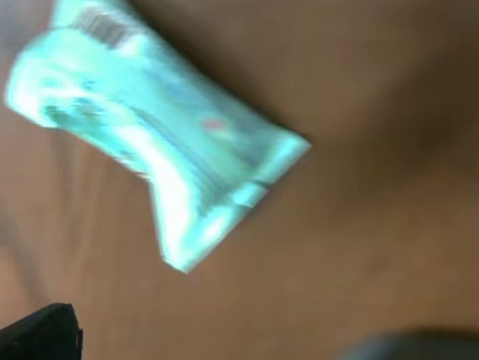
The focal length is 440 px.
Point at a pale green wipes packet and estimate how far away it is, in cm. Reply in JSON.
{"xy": [104, 83], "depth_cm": 16.5}
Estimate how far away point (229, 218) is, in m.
0.213
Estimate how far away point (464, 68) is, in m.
0.225
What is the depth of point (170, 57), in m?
0.175
